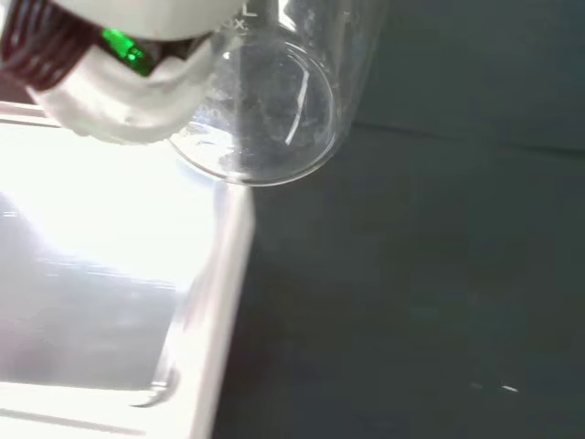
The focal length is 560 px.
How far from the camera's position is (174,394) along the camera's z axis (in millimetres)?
238

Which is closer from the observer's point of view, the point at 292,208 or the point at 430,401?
the point at 430,401

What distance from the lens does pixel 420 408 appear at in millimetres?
289

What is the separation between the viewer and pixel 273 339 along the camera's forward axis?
12.15 inches

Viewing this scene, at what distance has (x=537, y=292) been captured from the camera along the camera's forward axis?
0.339 metres

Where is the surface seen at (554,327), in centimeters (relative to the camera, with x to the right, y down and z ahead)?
(14.9, 6.2, 32.4)

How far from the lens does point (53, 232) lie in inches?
12.79

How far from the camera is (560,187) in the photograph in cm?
39.5

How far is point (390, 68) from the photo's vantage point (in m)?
0.478

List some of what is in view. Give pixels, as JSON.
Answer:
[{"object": "beaker", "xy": [265, 110]}, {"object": "balance", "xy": [110, 302]}]

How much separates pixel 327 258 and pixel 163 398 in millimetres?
143

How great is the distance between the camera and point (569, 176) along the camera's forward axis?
403 millimetres

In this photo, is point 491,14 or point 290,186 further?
point 491,14

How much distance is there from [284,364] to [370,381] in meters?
0.046

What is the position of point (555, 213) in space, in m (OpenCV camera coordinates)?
(0.175, -0.005, 0.380)

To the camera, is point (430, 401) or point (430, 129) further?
point (430, 129)

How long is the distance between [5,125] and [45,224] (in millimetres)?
101

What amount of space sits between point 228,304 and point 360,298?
3.18 inches
